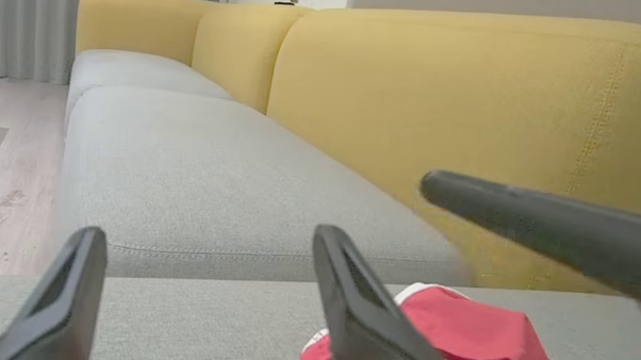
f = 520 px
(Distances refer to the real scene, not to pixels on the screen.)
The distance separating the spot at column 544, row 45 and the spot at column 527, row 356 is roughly 62.7cm.
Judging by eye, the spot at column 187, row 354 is 32.6cm from the camera.
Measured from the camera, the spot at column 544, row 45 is 82.3cm away.
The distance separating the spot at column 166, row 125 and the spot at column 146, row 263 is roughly 53.3cm.
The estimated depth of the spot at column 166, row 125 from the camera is 103.7cm.
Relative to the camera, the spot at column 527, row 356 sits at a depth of 30.3cm.
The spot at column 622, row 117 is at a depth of 73.1cm.
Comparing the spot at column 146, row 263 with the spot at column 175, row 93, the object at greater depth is the spot at column 175, row 93.
